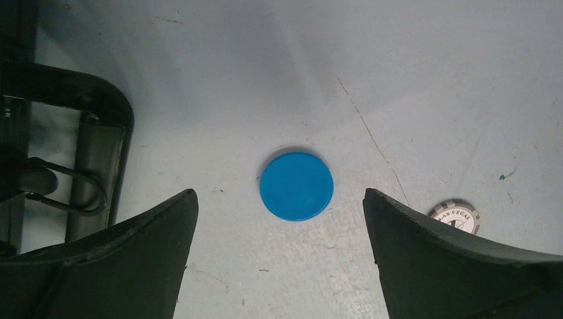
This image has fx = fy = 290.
Question: please estimate depth for the blue disc near (296,185)
(Unit: inches) Format: JSON
Answer: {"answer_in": 7.6}

Question: Set the gripper width for the blue disc near (296,185): how wide is it? (Unit: inches) Format: JSON
Answer: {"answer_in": 2.0}

Question: camera to the case handle near (66,179) distance pls
(Unit: inches) Format: JSON
Answer: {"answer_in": 6.9}

